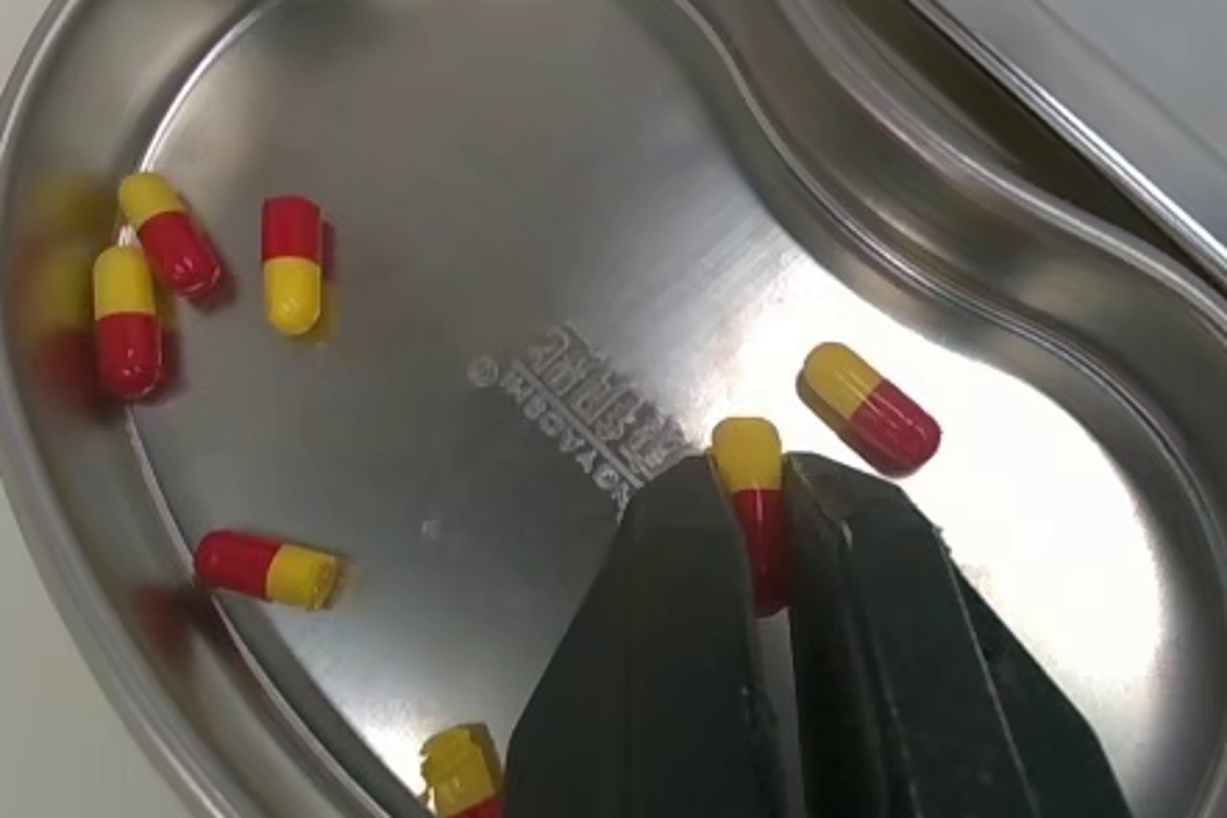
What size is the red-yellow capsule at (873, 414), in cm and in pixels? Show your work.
Real size: about 2.0 cm
Opposite edges: (810, 355), (925, 464)
Apparent size = sqrt((925 - 810)^2 + (464 - 355)^2) = 158 px
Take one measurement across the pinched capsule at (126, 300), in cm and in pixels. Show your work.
Real size: about 2.1 cm
Opposite edges: (123, 245), (132, 398)
Apparent size = sqrt((132 - 123)^2 + (398 - 245)^2) = 153 px
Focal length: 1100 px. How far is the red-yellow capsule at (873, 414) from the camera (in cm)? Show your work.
Distance from the camera = focal length * real size / apparent size = 1100 * 2.0 / 158 = 13.9 cm
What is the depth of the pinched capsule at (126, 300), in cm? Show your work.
Distance from the camera = focal length * real size / apparent size = 1100 * 2.1 / 153 = 15.1 cm
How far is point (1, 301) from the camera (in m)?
0.129
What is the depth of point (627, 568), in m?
0.080
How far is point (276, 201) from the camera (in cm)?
14.8
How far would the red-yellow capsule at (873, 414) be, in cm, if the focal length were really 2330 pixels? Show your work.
Distance from the camera = focal length * real size / apparent size = 2330 * 2.0 / 158 = 29.5 cm
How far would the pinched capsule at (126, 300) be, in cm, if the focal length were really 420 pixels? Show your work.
Distance from the camera = focal length * real size / apparent size = 420 * 2.1 / 153 = 5.8 cm
